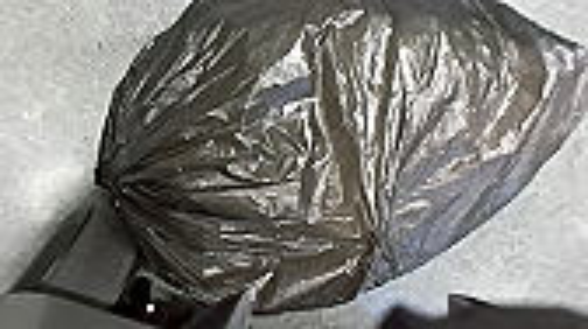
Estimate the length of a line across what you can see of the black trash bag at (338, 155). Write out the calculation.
Actual span ≈ 33.0 cm
Edge pixels: (103, 155), (547, 155)
Apparent span = 547 - 103 = 444 px
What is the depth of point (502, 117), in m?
0.213
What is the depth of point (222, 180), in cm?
19.3
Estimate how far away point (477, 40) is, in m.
0.199
